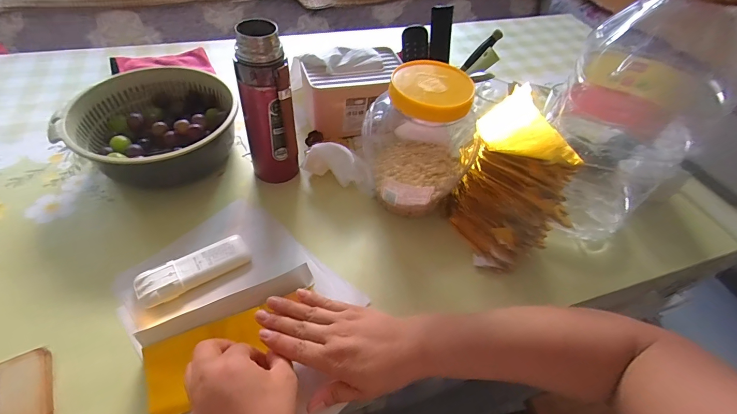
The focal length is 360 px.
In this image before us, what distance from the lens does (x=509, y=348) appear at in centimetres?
33.8

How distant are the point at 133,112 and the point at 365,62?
37.5cm

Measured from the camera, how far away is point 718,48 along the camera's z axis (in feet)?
1.269

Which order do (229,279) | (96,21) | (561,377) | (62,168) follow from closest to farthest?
(561,377) → (229,279) → (62,168) → (96,21)

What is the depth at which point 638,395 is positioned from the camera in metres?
0.283

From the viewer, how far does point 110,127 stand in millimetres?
553

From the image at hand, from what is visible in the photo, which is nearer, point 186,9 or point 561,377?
point 561,377

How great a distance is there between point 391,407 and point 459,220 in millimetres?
728

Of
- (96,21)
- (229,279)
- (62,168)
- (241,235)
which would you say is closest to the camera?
(229,279)

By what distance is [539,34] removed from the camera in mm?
1044

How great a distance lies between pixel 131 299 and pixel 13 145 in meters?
0.378

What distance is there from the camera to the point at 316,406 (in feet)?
1.112

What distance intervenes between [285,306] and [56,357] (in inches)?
9.28

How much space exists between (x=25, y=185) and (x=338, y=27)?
1070mm

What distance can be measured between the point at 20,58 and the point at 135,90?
362mm

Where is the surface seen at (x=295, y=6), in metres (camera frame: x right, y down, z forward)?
(-0.243, -0.668, 1.208)

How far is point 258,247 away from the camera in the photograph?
0.462m

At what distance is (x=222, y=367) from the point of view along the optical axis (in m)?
0.307

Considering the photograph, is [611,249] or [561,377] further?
[611,249]

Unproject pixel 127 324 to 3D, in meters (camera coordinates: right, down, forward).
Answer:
(-0.264, 0.128, 0.395)

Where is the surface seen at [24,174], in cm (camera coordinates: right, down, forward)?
(-50.0, -4.7, 52.5)

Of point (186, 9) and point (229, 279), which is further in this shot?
point (186, 9)

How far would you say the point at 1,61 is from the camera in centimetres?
69.3
